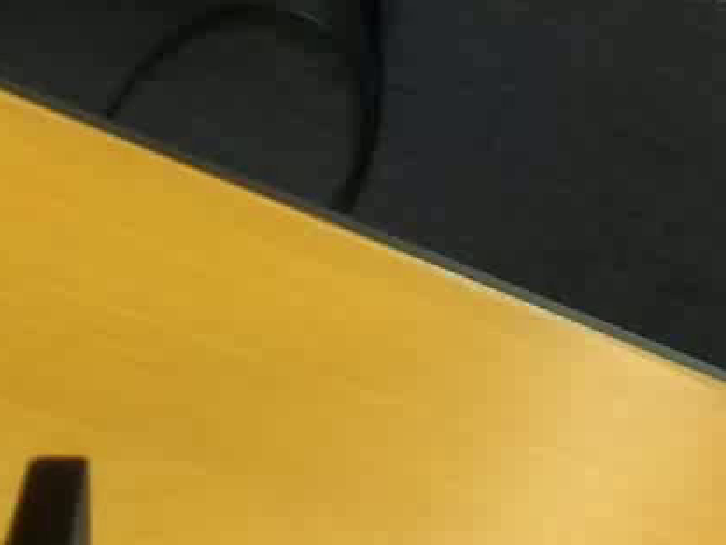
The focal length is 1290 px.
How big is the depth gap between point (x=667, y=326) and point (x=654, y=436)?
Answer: 1.122 m.
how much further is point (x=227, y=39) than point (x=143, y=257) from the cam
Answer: 0.984 m.
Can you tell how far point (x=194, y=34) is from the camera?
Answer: 1.487 m.
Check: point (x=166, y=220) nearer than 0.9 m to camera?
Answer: Yep.
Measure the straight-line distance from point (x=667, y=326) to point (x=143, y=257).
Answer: 1.272 m.
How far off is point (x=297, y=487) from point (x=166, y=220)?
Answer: 0.133 m.
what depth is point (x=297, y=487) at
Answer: 0.554 m.
